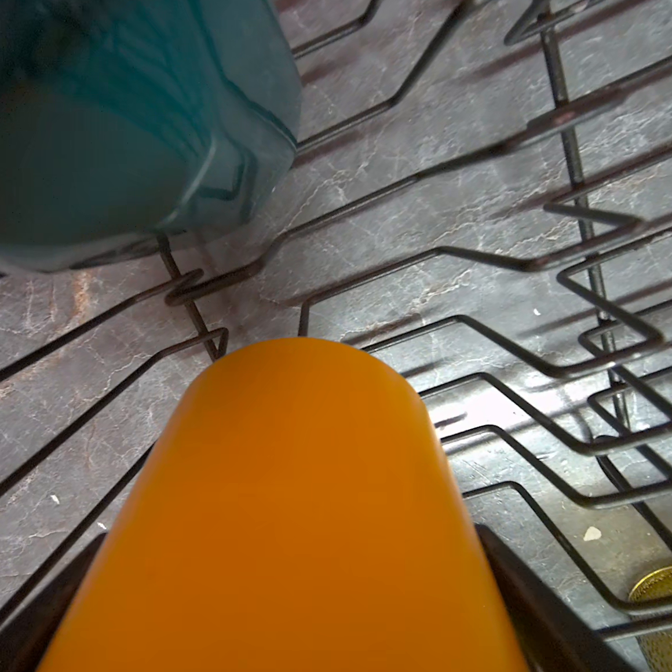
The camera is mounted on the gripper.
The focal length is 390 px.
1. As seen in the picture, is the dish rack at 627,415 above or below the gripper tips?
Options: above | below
above
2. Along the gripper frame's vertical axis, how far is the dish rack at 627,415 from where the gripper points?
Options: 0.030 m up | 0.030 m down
0.030 m down
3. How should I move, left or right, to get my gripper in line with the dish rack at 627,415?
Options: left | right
right
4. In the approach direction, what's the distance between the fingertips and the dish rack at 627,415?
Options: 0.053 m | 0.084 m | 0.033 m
0.084 m
